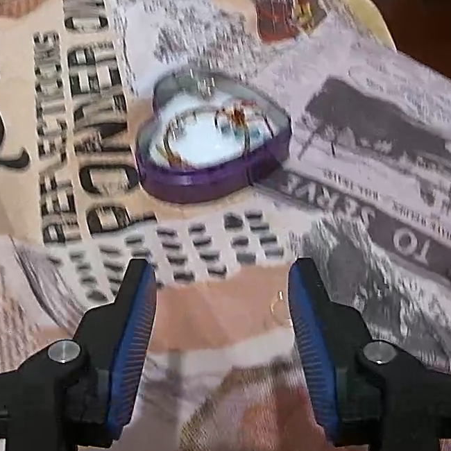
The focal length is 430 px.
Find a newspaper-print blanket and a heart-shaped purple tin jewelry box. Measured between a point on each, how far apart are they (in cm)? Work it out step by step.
Newspaper-print blanket: pixel (1, 148), depth ≈ 27.4 cm
Heart-shaped purple tin jewelry box: pixel (213, 148), depth ≈ 27.5 cm
Gap across the image ≈ 15.1 cm
Depth gap = 27.5 - 27.4 = 0.1 cm
Straight-line distance = √(gap across the image² + depth gap²) = √(15.1² + 0.1²) = 15.1 cm
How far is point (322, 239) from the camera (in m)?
0.245
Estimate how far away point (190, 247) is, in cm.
24.3
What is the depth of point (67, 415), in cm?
6.3
